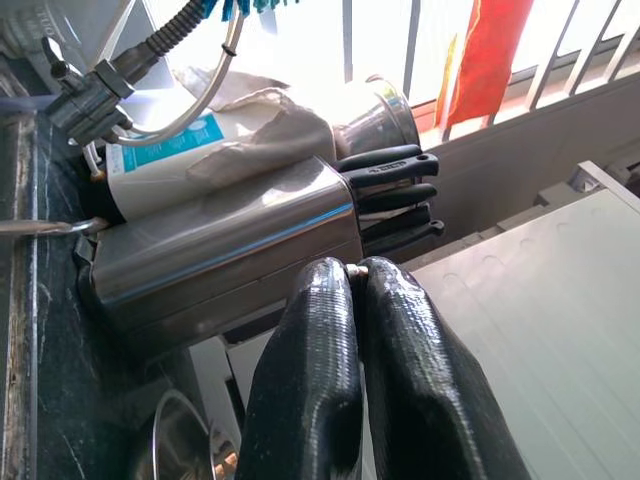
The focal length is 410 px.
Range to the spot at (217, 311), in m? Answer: The spot at (217, 311) sits about 0.361 meters away.
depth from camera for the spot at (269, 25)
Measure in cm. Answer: Somewhere near 48.6 centimeters.
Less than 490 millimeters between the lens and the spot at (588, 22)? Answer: no
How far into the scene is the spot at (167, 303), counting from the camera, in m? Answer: 0.337 meters, roughly.
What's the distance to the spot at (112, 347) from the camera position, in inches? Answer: Depth: 12.8 inches.
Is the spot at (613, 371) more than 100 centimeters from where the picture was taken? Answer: no
